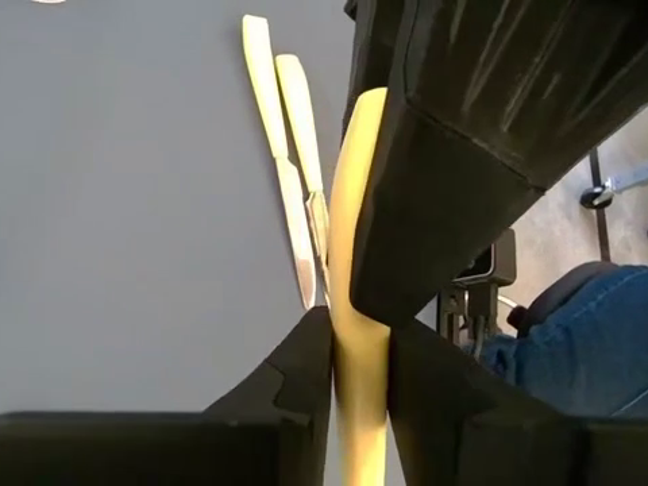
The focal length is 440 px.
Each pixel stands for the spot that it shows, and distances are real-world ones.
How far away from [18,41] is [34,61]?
1.4 cm

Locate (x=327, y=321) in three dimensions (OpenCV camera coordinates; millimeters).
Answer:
(1, 17, 94)

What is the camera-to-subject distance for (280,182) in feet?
1.012

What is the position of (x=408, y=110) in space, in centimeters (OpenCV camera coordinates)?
(1.3, -2.0, 6.7)

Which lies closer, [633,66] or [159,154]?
[633,66]

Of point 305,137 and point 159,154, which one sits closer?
point 159,154

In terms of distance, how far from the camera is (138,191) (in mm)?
259

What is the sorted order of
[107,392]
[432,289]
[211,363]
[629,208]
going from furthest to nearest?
[629,208], [211,363], [107,392], [432,289]

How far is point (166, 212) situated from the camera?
0.264 meters

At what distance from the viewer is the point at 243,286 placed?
27.6 centimetres

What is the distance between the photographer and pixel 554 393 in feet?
1.200

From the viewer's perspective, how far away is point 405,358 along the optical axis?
0.082 m

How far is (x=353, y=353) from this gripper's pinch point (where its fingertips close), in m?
0.023

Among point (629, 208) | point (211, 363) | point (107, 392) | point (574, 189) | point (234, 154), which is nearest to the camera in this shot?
point (107, 392)

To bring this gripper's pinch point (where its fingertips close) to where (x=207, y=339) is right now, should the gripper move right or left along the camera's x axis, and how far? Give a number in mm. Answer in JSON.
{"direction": "left", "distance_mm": 77}

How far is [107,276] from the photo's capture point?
23.9 centimetres

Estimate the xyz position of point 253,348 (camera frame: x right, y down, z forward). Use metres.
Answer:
(-0.044, 0.066, 0.269)

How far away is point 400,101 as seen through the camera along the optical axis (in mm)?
68

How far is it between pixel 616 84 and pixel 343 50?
34.4cm

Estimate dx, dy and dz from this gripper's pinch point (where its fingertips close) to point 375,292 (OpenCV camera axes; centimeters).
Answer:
(0.2, -1.1, -2.8)

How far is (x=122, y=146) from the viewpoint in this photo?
26.1cm

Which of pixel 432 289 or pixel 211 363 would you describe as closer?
pixel 432 289

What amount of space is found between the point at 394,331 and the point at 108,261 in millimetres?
203

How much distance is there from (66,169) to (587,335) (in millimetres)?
416

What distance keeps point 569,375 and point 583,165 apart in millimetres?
1933

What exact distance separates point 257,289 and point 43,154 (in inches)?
5.69

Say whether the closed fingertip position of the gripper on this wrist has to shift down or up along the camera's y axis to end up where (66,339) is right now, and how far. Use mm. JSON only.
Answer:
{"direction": "down", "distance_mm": 30}
